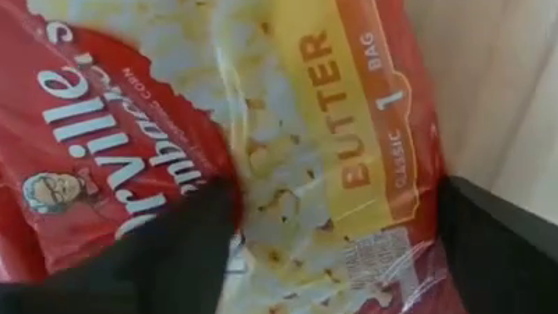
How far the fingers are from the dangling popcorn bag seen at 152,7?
Right now, the dangling popcorn bag seen at 152,7 is 2.3 inches from the gripper tips.
